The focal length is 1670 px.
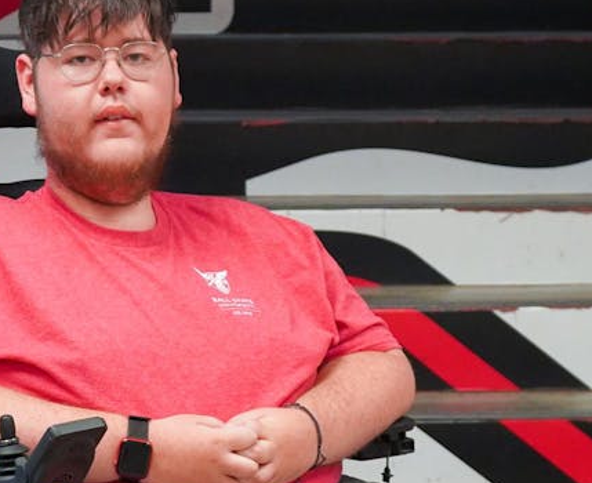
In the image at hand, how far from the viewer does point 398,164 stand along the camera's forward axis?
130 inches

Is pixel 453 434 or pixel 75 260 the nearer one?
pixel 75 260

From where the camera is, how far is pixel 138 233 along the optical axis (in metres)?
2.02

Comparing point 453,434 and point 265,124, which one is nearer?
point 453,434

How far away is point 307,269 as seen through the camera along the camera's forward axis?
2.09 metres

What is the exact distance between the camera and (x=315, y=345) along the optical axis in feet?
6.62

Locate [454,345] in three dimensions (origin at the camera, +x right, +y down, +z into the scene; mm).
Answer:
(274, 180, 2923)

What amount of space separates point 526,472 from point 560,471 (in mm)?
59

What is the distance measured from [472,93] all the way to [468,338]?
0.78m

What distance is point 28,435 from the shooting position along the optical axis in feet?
5.76

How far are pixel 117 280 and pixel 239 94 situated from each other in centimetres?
157

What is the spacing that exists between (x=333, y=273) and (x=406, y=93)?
1.46 m

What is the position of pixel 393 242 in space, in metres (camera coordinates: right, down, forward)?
(0.18, 0.00, 3.11)

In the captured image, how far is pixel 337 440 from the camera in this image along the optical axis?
1.93m

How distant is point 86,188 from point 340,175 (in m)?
1.33

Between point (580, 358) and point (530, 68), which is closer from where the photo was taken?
point (580, 358)

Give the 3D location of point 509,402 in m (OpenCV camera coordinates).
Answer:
(0.36, 0.27, 2.86)

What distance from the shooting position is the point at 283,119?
326 cm

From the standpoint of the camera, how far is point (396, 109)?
3.51 metres

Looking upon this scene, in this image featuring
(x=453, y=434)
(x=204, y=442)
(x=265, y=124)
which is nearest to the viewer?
(x=204, y=442)

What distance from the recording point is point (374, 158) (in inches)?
130

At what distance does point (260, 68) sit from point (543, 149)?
60cm

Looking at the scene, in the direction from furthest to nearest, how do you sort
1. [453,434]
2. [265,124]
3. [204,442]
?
[265,124] > [453,434] > [204,442]
